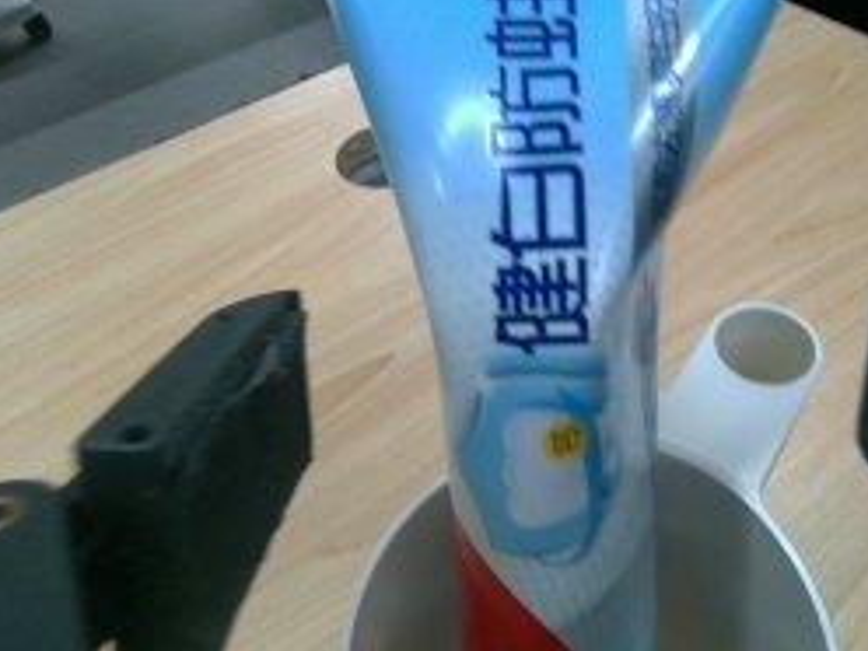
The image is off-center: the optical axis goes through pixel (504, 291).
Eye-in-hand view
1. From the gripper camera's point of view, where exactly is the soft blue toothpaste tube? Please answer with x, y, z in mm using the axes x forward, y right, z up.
[87, 5, 33]
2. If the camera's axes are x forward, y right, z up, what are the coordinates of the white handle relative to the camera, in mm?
[140, 42, -20]
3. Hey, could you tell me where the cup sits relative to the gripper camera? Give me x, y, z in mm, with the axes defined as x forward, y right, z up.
[141, 45, -67]
